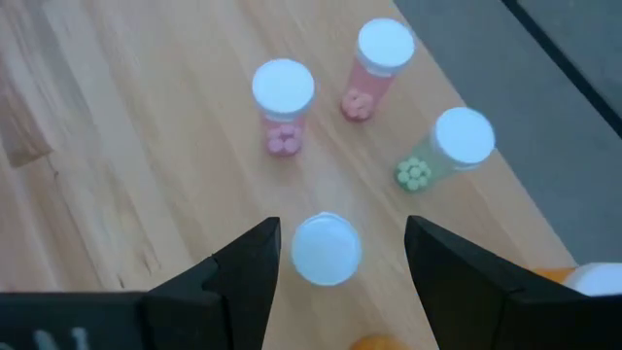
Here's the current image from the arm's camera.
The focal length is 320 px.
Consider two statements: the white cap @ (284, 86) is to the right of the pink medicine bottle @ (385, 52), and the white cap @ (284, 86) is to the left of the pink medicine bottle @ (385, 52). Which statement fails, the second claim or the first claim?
the first claim
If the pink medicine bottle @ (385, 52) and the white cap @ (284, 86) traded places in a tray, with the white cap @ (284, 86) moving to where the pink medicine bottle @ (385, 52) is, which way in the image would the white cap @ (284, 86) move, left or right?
right
